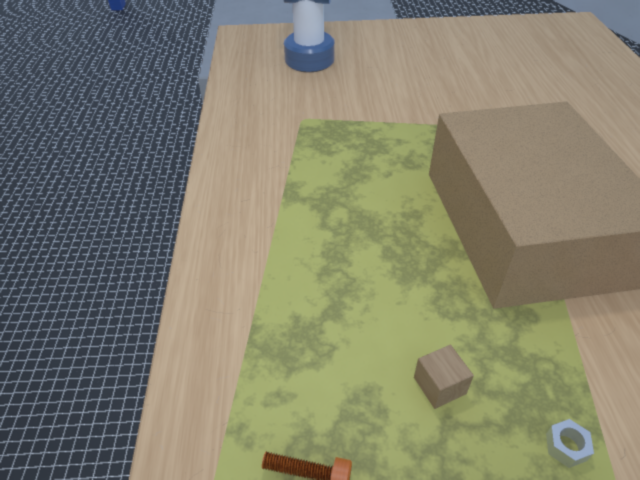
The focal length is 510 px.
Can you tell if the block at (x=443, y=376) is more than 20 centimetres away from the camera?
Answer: yes
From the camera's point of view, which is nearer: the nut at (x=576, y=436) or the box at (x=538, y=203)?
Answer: the nut
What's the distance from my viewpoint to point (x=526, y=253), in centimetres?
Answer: 40.2 centimetres
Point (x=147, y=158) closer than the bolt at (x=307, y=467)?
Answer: no
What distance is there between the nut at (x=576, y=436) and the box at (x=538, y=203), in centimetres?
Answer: 18.1 centimetres
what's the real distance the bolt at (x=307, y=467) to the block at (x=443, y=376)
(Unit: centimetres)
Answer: 11.5 centimetres
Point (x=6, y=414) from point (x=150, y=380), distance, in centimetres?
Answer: 115.2 centimetres
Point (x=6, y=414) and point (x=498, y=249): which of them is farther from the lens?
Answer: point (x=6, y=414)
